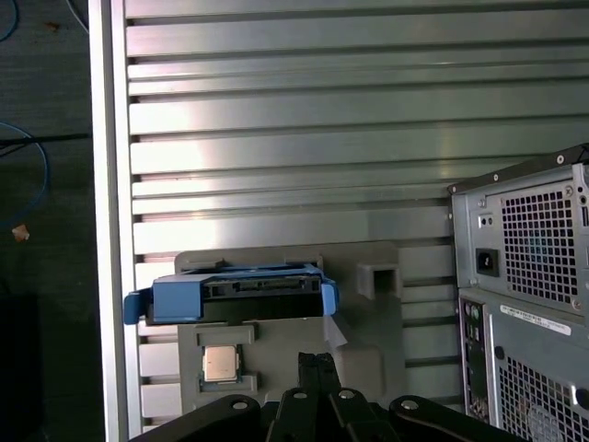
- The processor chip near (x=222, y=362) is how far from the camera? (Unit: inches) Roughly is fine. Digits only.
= 13
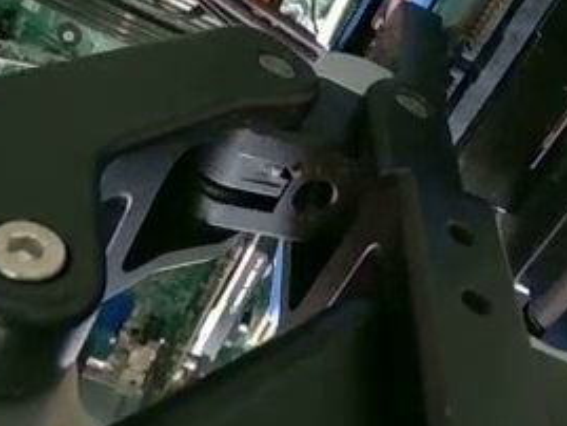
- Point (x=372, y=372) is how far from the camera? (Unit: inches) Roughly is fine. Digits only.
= 3
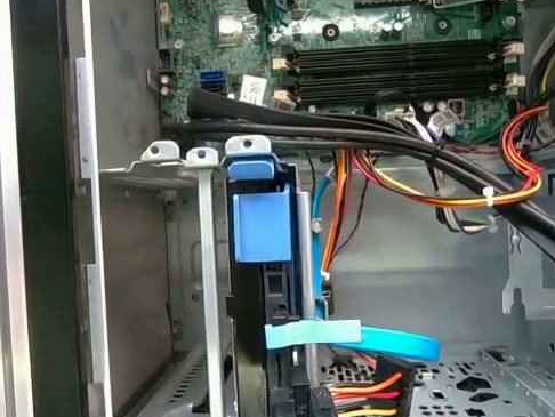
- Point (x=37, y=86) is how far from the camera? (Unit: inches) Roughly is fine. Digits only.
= 6
